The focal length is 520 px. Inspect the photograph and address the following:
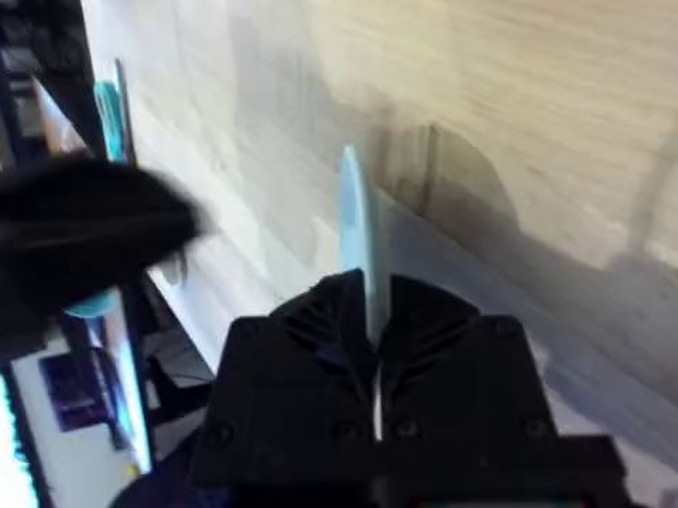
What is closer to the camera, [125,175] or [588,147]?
[588,147]

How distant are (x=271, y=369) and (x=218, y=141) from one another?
1.024 ft

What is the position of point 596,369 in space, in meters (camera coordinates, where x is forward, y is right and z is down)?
(0.183, 0.094, 0.042)

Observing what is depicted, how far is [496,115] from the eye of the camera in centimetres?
18.7

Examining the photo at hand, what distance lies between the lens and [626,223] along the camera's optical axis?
15.8cm

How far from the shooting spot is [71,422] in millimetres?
2223

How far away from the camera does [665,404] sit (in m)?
0.164

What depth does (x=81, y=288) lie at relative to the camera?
181 mm

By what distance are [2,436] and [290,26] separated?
124.76 inches

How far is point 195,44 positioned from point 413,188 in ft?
0.814

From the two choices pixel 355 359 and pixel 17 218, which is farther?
pixel 17 218

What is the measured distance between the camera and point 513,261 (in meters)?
0.201

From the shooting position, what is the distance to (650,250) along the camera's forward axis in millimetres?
154

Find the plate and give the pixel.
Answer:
(356, 242)

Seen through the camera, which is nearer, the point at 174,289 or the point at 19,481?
the point at 174,289

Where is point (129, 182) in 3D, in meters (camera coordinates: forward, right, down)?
(0.204, -0.080, -0.028)

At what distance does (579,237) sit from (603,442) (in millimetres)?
91

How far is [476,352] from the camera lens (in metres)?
0.133
